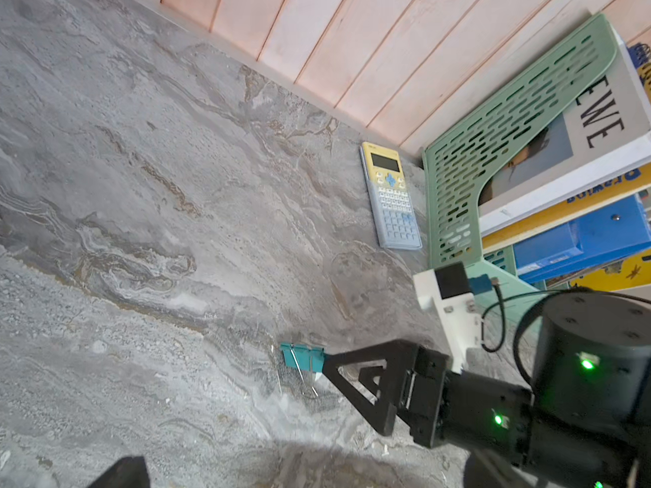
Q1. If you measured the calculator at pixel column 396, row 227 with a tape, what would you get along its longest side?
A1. 16.0 centimetres

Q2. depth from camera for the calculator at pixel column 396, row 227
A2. 49.2 centimetres

